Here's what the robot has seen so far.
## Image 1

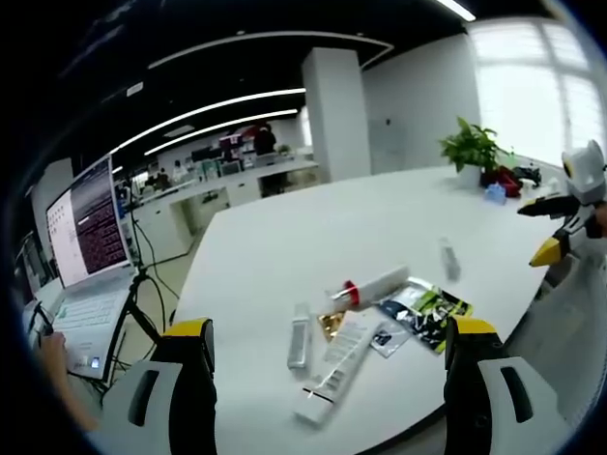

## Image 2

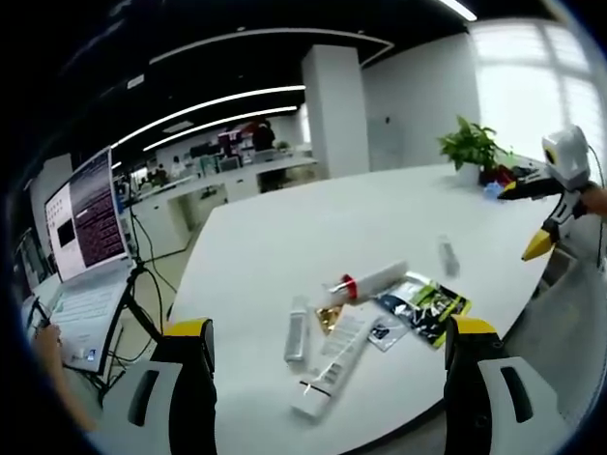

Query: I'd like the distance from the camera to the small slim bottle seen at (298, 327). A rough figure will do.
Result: About 268 millimetres.
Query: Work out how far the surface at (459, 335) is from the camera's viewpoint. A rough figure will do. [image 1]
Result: About 62 millimetres.
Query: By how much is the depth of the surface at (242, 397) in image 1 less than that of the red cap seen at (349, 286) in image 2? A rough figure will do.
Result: 124 millimetres.
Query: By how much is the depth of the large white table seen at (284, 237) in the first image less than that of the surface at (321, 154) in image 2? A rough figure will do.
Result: 2187 millimetres.
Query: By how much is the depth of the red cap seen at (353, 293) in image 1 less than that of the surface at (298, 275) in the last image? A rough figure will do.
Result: 105 millimetres.
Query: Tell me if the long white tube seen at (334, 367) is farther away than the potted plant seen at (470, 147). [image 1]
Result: No.
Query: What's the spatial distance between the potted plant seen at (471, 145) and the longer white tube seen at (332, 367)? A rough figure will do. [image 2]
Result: About 1129 millimetres.
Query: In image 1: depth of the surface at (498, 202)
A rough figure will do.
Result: About 582 millimetres.
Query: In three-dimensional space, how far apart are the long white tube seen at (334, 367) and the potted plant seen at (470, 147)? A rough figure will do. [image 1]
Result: About 1123 millimetres.
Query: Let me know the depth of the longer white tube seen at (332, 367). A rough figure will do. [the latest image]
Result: About 200 millimetres.
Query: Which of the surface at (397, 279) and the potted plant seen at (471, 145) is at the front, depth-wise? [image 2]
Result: The surface at (397, 279).
